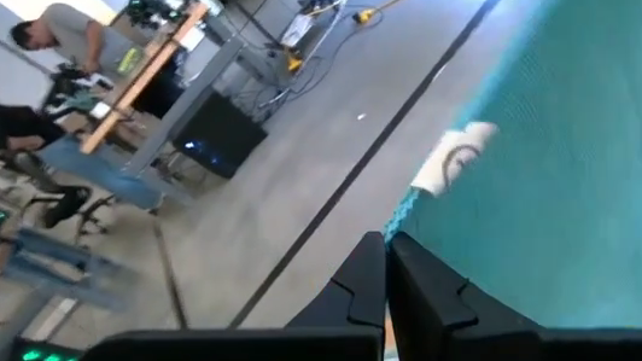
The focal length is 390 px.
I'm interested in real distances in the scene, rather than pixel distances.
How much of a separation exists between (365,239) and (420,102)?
1.932 meters

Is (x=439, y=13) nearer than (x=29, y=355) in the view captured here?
Yes

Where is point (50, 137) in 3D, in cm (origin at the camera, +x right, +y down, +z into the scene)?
(-186.8, -29.8, 282.4)

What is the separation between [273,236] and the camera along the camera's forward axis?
216.5 cm

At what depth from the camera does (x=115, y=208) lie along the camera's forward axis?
4.106 metres

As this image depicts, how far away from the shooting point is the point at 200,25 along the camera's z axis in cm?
280.0

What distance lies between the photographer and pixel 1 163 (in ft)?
10.719

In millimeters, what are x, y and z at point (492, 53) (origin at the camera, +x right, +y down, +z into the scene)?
(798, -587, 1763)

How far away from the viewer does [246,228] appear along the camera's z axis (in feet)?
7.842

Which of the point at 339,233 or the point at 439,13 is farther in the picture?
the point at 439,13

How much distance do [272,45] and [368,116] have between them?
158.5cm

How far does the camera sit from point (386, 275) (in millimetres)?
87

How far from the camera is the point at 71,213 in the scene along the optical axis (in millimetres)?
3814

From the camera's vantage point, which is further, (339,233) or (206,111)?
(206,111)

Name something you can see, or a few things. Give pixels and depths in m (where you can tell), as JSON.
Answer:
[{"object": "person", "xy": [62, 33], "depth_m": 2.730}, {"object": "small white tag", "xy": [453, 162]}]

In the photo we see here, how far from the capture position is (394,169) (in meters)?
1.805

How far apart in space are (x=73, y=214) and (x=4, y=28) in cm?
171.8

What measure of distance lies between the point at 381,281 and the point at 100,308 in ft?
10.983
